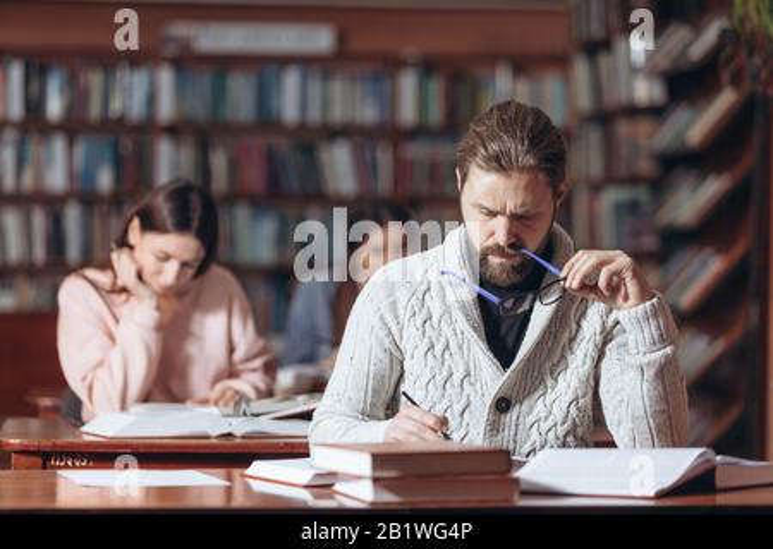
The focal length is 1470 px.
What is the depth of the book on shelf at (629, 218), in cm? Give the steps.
Opposite edges: (629, 183), (629, 252)
True size: about 29.5 cm
Size in the image = 252 - 183 = 69 px
Depth = focal length * true size / size in the image = 1470 * 29.5 / 69 = 628.5 cm
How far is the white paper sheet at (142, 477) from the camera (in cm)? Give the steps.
Opposite edges: (63, 478), (221, 478)
True size: about 21.6 cm
Size in the image = 221 - 63 = 158 px
Depth = focal length * true size / size in the image = 1470 * 21.6 / 158 = 201.0 cm
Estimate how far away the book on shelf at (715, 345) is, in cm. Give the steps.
Opposite edges: (681, 362), (747, 303)
True size: about 34.4 cm
Size in the image = sqrt((747 - 681)^2 + (362 - 303)^2) = 89 px
Depth = focal length * true size / size in the image = 1470 * 34.4 / 89 = 568.2 cm
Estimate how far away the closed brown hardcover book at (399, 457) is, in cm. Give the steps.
Opposite edges: (311, 460), (512, 460)
True size: about 23.6 cm
Size in the image = 512 - 311 = 201 px
Depth = focal length * true size / size in the image = 1470 * 23.6 / 201 = 172.6 cm
